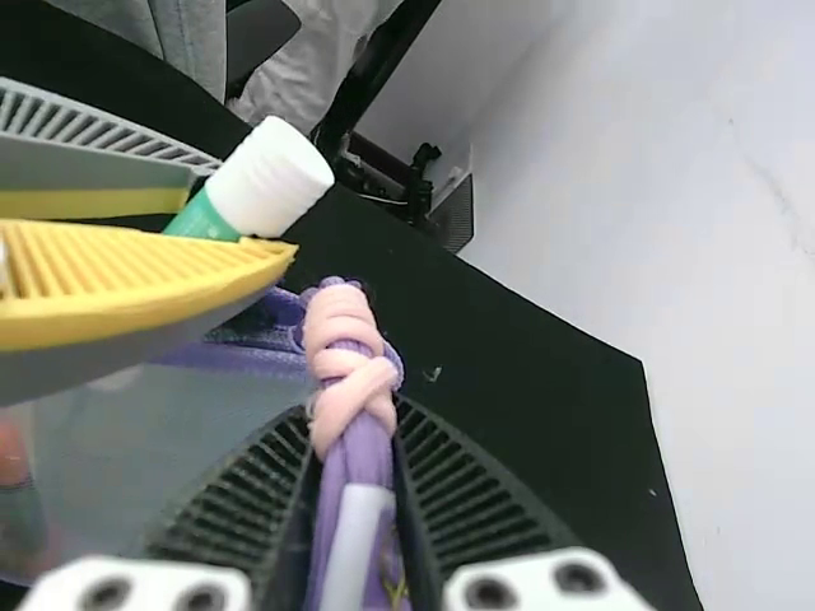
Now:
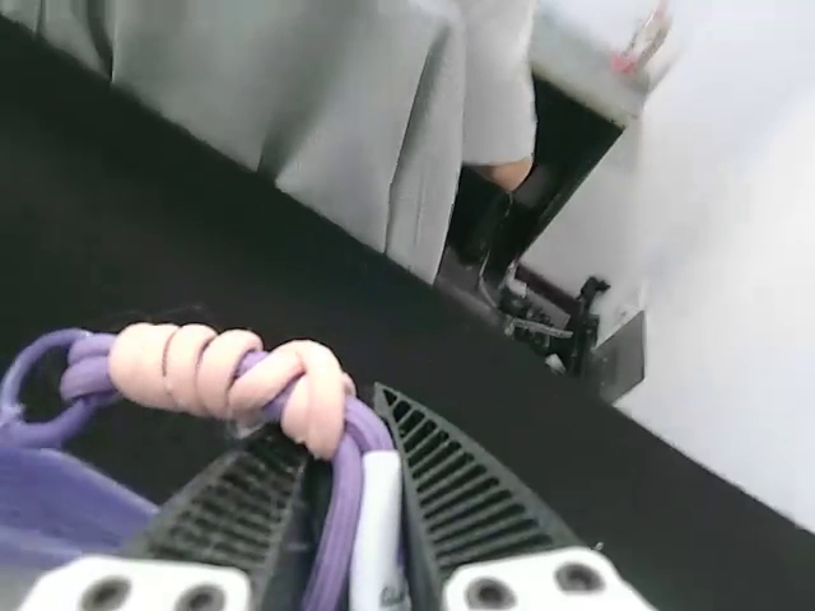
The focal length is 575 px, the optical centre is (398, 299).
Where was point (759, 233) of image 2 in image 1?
[568, 93]
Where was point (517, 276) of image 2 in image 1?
[350, 149]
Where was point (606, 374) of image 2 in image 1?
[440, 237]
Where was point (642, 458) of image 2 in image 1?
[477, 295]
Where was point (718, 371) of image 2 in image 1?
[535, 222]
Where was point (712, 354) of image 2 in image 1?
[530, 208]
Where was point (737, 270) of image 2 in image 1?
[550, 129]
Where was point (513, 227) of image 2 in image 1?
[343, 95]
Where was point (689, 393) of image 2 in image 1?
[511, 246]
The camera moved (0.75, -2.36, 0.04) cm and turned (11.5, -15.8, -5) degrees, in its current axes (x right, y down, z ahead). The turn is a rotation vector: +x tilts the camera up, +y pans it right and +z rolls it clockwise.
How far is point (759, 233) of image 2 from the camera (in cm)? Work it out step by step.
Match in image 1: (568, 93)
Lens distortion: small
With the camera's turn undone = (568, 93) rotated by (-11.5, 15.8, 5) degrees = (761, 222)
Shift in y = 222 - 233 = -11 px
Pixels from centre = 222 - 299 = -77 px
Depth = (focal length · move down - pixels from centre · move ahead) / shift = (575 · (-2.36) - (-77) · 0.04) / (-11) = (-1357 - (-3.08)) / (-11) = -1353.92 / (-11) = 123.1 cm
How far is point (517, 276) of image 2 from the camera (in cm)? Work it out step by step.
Match in image 1: (350, 149)
Lens distortion: small
With the camera's turn undone = (350, 149) rotated by (-11.5, 15.8, 5) degrees = (518, 270)
Shift in y = 270 - 276 = -6 px, too small to triangulate
Depth ≈ 193.6 cm
